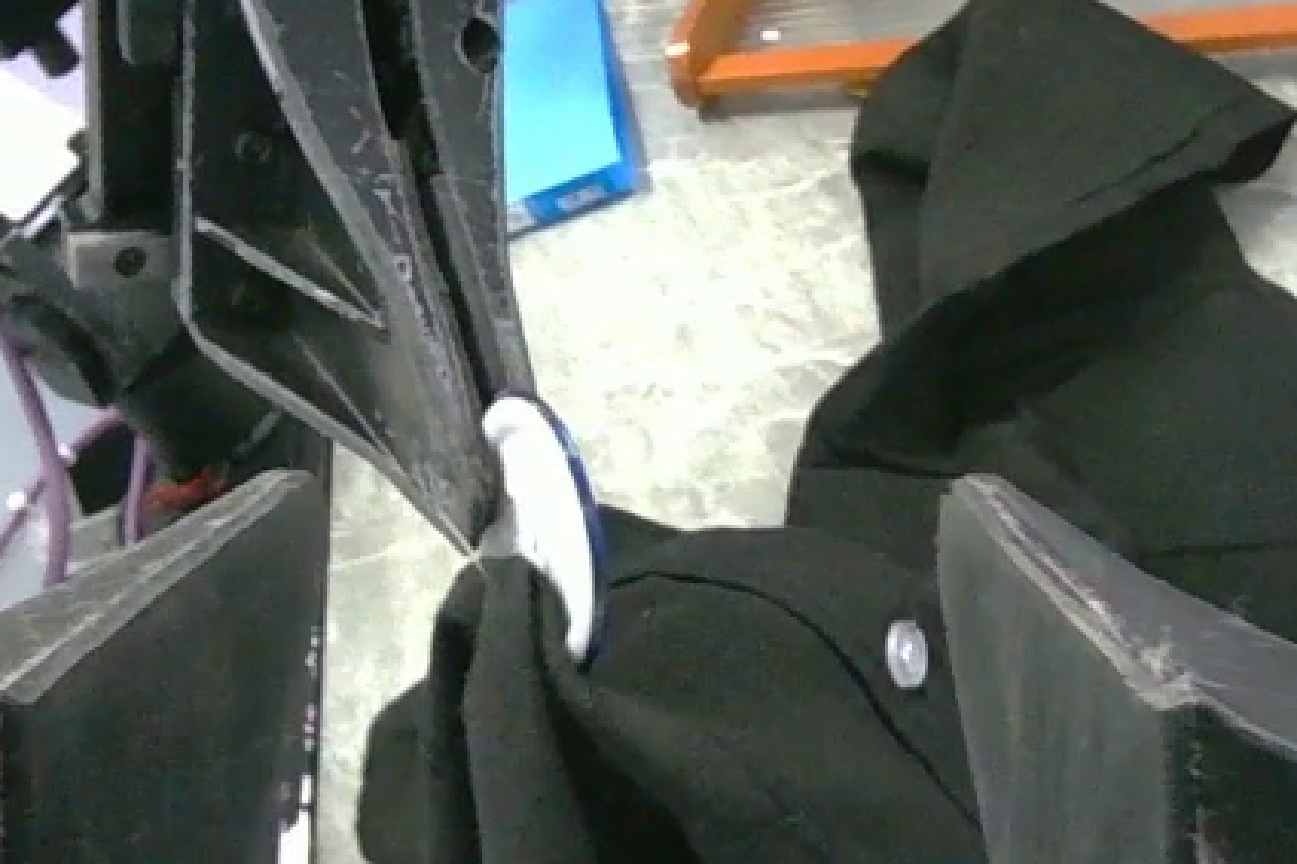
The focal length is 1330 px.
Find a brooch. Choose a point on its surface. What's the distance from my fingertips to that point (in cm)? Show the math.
Where the fingertips would meet: at (632, 505), depth ≈ 14.9 cm
Brooch: at (544, 523), depth ≈ 18.9 cm
Forward = object depth - fingertip depth = 18.9 - 14.9 = 4.0 cm
Right of the fingertips ≈ -1.4 cm
Down from the fingertips ≈ 0.8 cm
Distance = sqrt(forward^2 + right^2 + down^2) = sqrt(4.0^2 + (-1.4)^2 + 0.8^2) = 4.3 cm
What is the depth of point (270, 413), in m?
0.576
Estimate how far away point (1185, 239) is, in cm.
47.9
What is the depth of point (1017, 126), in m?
0.514
